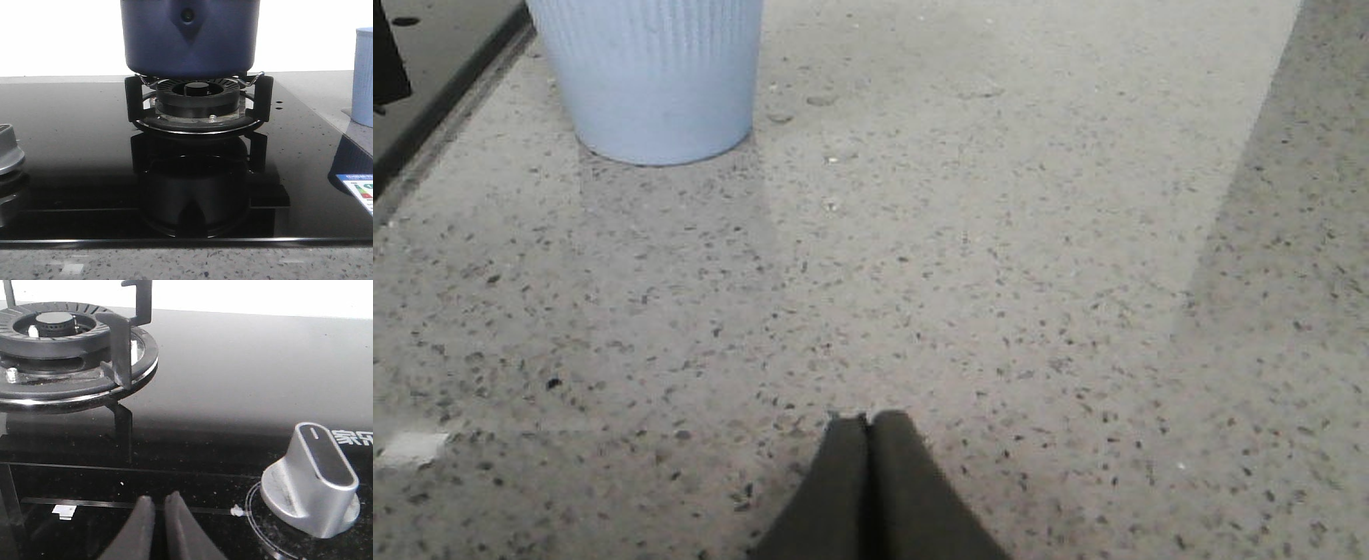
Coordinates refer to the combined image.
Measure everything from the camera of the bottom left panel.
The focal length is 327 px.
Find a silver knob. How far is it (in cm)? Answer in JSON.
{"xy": [311, 480], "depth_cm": 13.6}
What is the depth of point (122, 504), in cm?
17.1
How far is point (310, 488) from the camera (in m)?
0.137
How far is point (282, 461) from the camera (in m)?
0.160
